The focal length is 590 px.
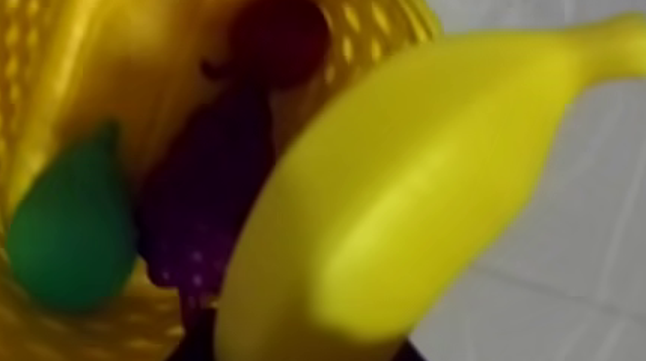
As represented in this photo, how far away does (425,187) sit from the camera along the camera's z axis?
7.7cm

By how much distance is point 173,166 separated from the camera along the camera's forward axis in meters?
0.257

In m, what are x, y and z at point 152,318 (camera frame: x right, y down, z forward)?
(-0.086, 0.070, 0.282)

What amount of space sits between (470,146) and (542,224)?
0.325 m

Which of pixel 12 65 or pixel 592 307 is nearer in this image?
pixel 12 65

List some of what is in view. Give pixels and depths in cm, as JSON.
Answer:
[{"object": "green pear", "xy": [73, 227], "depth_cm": 23.9}]

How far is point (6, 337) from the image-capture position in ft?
0.716

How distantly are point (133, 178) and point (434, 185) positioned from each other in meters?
0.232

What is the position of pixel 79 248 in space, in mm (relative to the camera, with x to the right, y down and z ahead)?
(-107, 30, 241)

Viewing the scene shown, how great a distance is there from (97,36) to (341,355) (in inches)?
8.98

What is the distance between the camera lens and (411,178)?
0.076 metres

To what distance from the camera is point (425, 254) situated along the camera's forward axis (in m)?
0.082

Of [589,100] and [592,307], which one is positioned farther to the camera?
[592,307]

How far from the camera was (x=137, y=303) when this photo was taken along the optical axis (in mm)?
288

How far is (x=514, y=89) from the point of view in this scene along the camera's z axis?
0.079 m

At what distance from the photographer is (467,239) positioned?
0.274 ft
